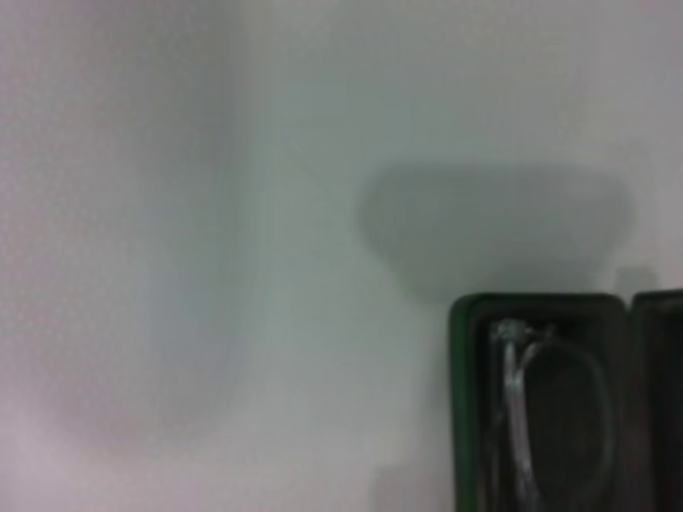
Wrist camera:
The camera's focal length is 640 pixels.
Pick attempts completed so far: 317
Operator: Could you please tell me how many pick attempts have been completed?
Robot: 317 pick attempts.
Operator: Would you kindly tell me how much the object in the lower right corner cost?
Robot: I'm sorry, but the photo can't tell me its price.
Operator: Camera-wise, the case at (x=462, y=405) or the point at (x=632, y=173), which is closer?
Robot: case at (x=462, y=405)
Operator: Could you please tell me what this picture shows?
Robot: The picture is a blurry view of an open dark green case with what looks like a pair of glasses inside, lying at the lower right of a plain pale surface with soft shadows.
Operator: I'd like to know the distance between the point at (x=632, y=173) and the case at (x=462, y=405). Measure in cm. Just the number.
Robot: 11.6
